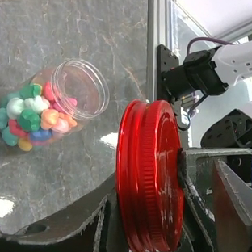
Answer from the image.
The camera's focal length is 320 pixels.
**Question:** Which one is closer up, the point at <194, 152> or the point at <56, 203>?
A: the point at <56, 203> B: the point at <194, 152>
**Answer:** B: the point at <194, 152>

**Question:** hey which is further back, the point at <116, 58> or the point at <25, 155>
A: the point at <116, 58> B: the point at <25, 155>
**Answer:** A: the point at <116, 58>

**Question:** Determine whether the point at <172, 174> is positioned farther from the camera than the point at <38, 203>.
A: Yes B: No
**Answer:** B: No

